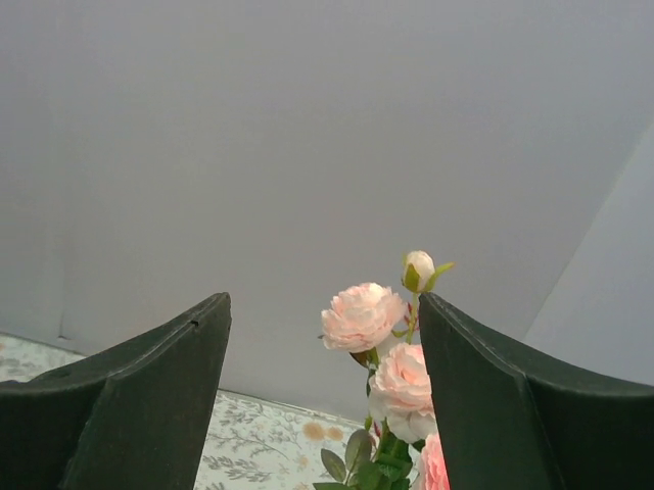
Along the depth axis, the surface at (554, 306) lies beyond the surface at (551, 52) by 5 inches.
The surface at (308, 282) lies at a distance from the surface at (554, 306) of about 16 inches.
The camera sees the surface at (473, 117) at a depth of 22 inches.
